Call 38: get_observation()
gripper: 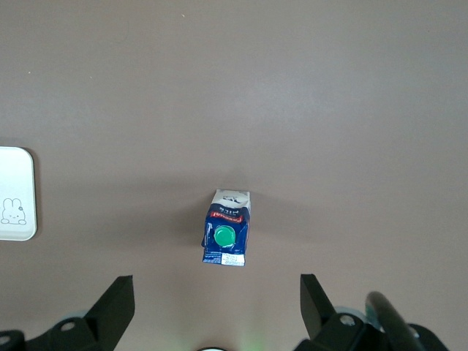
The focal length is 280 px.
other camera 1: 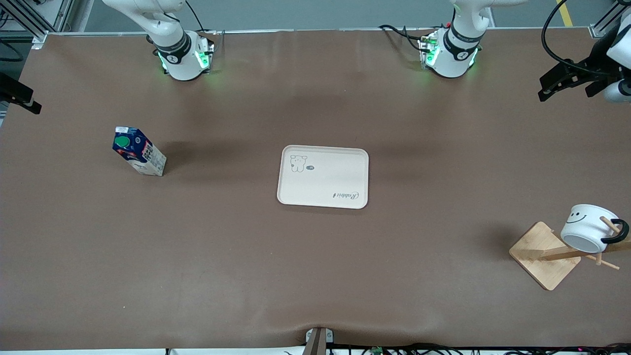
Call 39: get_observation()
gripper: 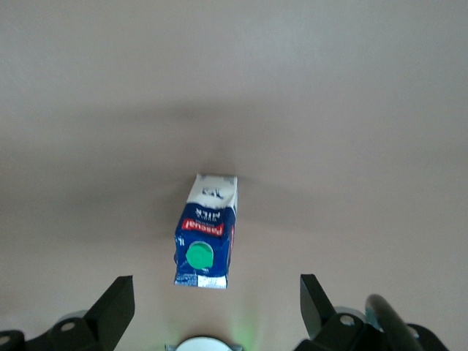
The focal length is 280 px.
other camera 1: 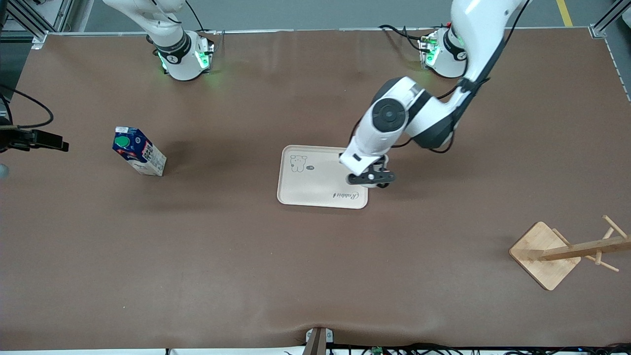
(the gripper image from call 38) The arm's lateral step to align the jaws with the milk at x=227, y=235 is one millimetre right.
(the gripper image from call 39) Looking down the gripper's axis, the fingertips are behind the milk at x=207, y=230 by two hundred one millimetres.
